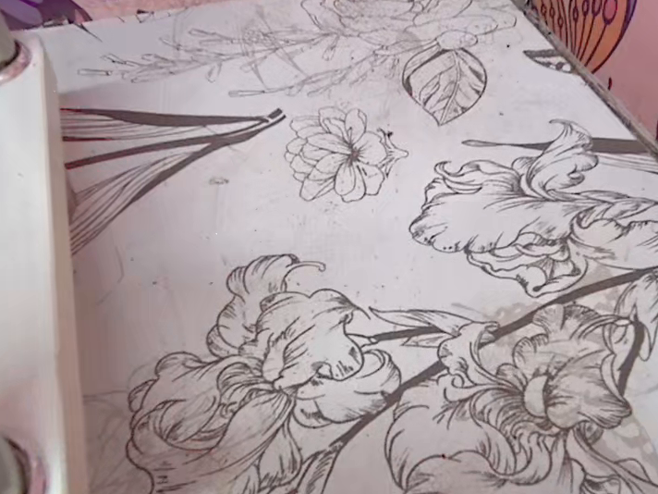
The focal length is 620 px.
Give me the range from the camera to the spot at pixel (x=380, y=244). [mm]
255 mm
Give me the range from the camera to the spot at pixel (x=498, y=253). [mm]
250 mm
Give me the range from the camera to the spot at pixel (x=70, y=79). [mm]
345 mm
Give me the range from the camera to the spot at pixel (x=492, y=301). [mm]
235 mm
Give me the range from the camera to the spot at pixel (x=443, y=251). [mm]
252 mm
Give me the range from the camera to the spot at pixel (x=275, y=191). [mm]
279 mm
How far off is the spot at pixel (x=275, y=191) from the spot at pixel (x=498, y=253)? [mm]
100 mm
